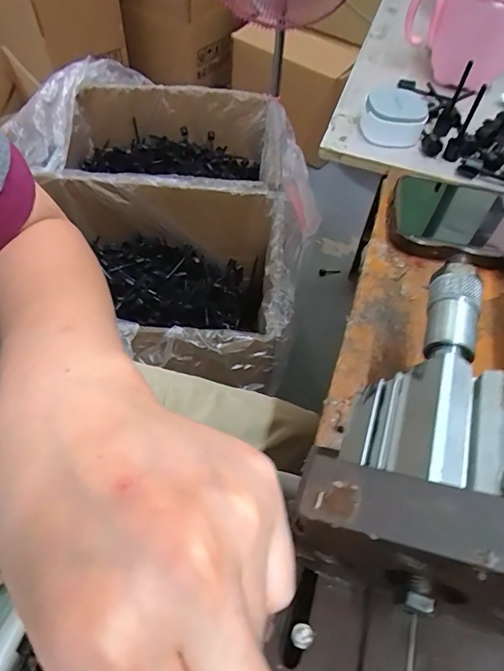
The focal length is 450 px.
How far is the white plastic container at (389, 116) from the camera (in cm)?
40.9
